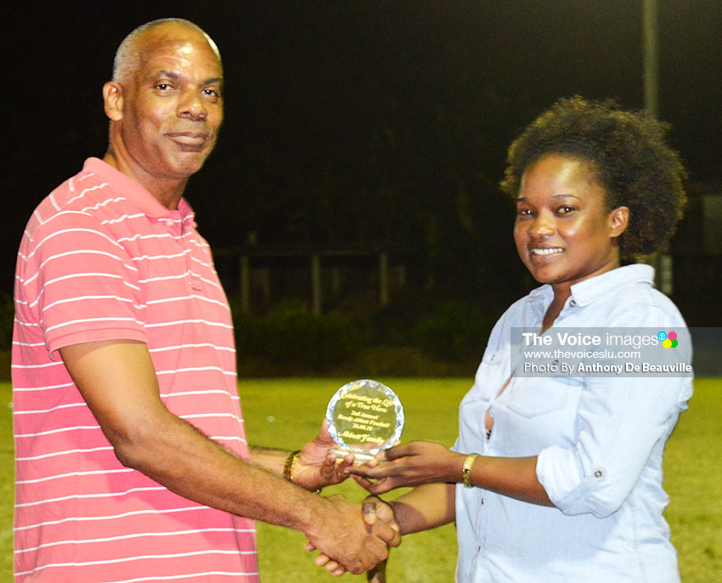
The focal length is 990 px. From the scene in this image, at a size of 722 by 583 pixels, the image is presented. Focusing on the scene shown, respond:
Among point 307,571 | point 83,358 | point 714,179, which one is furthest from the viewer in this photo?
point 714,179

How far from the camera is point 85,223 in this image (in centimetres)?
249

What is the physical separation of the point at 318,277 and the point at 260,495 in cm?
3182

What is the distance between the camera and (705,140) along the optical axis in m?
37.0

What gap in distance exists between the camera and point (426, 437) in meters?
10.9

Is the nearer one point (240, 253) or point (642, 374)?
point (642, 374)

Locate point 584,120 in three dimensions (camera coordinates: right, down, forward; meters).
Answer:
(0.70, -0.54, 3.11)

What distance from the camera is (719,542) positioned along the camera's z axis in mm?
6523

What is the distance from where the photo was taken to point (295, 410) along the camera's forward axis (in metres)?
13.7

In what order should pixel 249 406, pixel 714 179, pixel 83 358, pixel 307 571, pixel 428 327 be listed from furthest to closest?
pixel 714 179 > pixel 428 327 > pixel 249 406 > pixel 307 571 > pixel 83 358

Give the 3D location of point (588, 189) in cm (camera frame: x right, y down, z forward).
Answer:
(68, -30, 296)

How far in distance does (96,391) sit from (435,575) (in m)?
3.92

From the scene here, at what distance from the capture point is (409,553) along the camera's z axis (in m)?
6.33

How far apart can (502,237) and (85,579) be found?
29284 millimetres

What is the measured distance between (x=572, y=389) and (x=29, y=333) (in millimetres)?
1462

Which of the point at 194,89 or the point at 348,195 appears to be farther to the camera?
the point at 348,195

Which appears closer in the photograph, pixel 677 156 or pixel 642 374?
pixel 642 374

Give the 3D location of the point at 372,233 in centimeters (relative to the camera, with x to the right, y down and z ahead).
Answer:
(40, -205, 3497)

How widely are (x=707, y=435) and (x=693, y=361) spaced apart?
1002 centimetres

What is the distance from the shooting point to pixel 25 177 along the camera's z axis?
101 feet

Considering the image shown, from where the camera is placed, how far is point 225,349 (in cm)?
282

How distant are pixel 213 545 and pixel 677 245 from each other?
29984mm

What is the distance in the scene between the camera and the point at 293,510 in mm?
2689
